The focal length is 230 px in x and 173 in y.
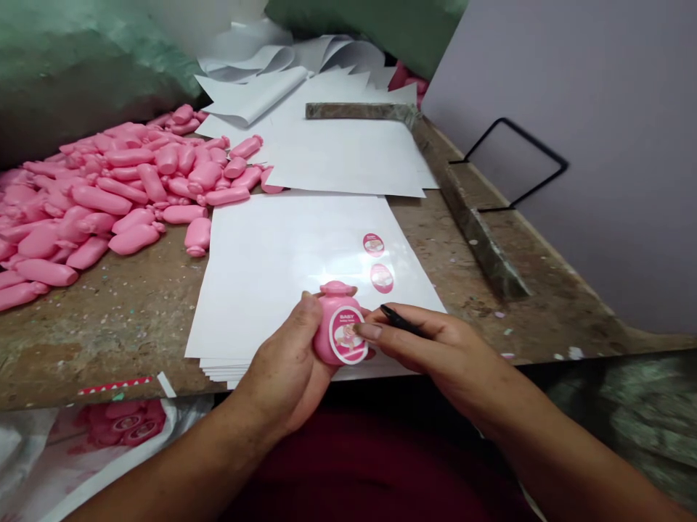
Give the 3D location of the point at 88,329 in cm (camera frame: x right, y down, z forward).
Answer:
(-33.3, 12.2, 21.1)

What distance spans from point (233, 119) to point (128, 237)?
43.1 centimetres

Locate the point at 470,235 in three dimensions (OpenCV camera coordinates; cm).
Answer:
(15.1, -4.5, 36.4)

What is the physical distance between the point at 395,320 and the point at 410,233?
22.3cm

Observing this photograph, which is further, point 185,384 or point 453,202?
point 453,202

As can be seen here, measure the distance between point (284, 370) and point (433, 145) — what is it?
0.487m

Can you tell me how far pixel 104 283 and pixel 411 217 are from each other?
48.0 centimetres

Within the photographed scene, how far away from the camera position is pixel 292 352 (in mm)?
149

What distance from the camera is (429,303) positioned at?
0.301 metres

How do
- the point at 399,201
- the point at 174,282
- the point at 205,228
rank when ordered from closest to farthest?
the point at 174,282, the point at 205,228, the point at 399,201

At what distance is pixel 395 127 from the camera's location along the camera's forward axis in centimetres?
51.0

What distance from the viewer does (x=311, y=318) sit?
0.168 metres

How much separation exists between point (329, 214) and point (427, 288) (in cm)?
17.9

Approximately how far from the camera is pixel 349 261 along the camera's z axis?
0.981ft

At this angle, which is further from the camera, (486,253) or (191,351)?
(486,253)

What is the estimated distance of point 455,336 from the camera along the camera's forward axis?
0.592ft

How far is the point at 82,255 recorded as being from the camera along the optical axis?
0.241 m

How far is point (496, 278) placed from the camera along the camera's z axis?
32.7cm

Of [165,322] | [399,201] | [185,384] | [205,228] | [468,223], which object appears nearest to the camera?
[185,384]

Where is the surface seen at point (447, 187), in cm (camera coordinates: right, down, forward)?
(14.0, -14.9, 40.9)

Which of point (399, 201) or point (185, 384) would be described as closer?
point (185, 384)

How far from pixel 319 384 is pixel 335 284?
0.342ft

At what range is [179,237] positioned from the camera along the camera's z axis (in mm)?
307
